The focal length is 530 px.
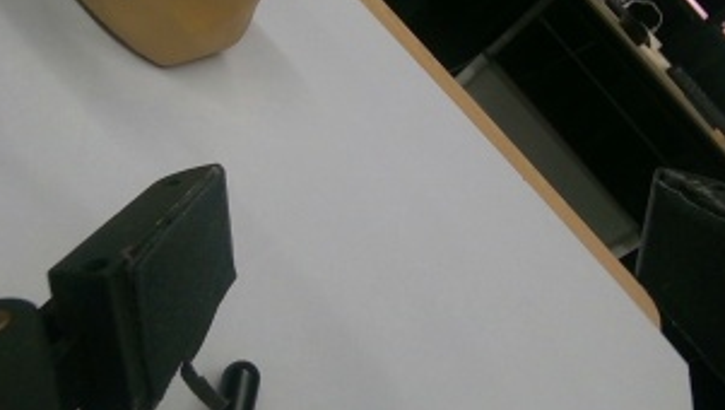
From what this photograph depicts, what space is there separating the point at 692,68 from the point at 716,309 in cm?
162.7

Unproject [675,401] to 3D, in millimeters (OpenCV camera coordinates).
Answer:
(215, 135, 351)

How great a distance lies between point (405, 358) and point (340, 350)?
0.110 feet

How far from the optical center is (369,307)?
226 millimetres

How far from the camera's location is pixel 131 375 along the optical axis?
70mm

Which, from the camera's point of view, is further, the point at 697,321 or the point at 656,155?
the point at 656,155

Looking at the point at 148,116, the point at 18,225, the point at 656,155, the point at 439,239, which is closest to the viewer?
the point at 18,225

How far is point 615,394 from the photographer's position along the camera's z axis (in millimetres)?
308

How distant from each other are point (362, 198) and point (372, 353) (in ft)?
0.272

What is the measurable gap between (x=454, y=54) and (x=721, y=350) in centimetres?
169.7

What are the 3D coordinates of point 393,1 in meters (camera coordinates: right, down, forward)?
(0.106, -0.678, 1.712)

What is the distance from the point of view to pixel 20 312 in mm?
65

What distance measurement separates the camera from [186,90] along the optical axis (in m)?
0.234

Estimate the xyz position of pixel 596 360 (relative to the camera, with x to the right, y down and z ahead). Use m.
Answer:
(0.144, 0.096, 0.317)

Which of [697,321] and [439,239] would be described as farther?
[439,239]

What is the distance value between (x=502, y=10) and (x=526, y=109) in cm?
31.6

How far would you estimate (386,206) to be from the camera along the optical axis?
0.276 metres

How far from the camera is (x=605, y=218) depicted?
161.9 cm

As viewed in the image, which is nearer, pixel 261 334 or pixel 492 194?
pixel 261 334

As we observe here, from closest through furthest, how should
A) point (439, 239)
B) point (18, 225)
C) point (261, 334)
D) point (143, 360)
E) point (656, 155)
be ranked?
point (143, 360) → point (18, 225) → point (261, 334) → point (439, 239) → point (656, 155)

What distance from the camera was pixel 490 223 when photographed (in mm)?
333

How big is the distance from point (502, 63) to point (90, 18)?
1533 millimetres

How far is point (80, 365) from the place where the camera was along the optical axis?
6.8 centimetres
